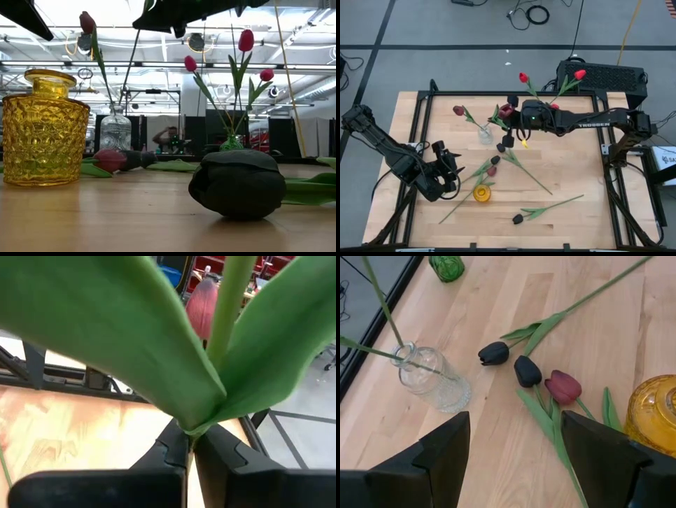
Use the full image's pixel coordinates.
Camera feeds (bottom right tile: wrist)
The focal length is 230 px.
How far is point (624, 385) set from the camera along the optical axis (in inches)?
12.28

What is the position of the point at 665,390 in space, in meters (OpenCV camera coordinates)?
(0.137, 0.007, 0.207)

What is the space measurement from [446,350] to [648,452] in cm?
38.8

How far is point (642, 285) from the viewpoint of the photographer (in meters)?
0.377

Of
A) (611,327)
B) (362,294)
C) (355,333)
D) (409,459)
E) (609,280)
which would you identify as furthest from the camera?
(362,294)

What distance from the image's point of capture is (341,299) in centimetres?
220.9

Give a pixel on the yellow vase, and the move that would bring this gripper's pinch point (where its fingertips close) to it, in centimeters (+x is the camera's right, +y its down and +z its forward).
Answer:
[673,413], offset (13.3, 0.6, 8.5)

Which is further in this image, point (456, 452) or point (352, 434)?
point (352, 434)

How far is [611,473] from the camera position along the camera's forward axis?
0.069 meters

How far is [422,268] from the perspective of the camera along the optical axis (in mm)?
558

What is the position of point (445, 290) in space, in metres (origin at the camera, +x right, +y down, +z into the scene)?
(-0.140, -0.203, 0.495)

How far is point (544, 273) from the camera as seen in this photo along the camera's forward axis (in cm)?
44.4

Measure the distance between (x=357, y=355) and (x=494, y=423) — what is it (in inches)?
13.48

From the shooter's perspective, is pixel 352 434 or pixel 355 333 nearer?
pixel 352 434

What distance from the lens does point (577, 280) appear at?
16.35 inches

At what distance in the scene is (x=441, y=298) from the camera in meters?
0.485

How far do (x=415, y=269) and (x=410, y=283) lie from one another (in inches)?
1.76

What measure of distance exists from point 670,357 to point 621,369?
0.204 ft
